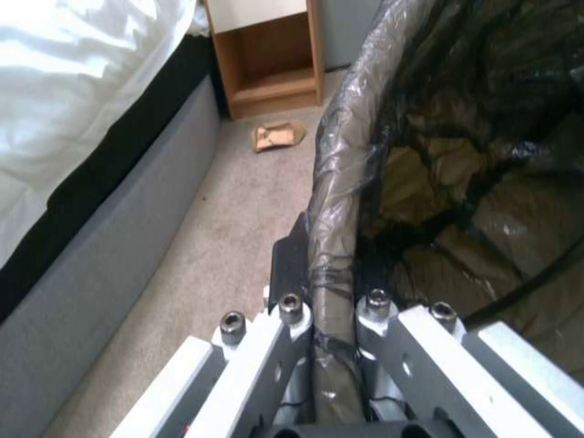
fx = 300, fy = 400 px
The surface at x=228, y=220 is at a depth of eighty-three centimetres.
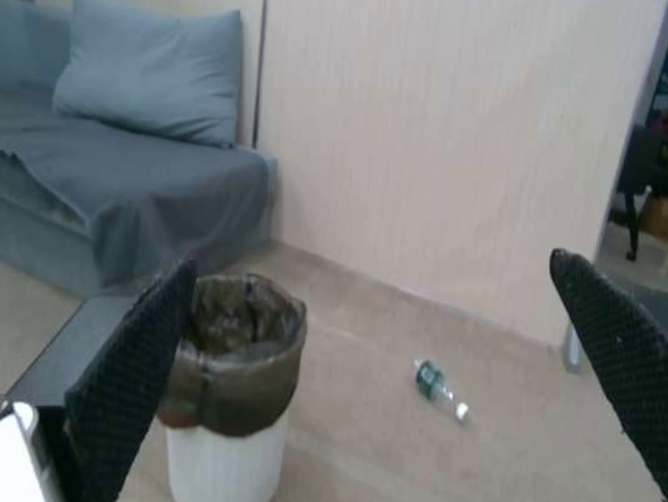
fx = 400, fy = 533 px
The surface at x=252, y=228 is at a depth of one hundred fifty-five centimetres.
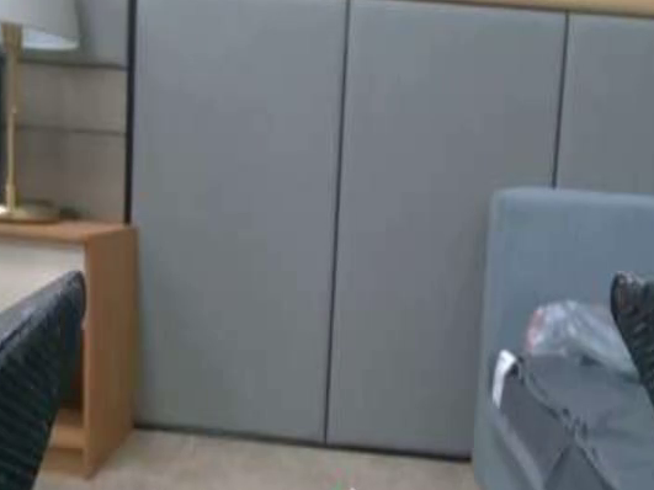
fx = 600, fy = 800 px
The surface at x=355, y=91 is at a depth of one hundred fifty-two centimetres.
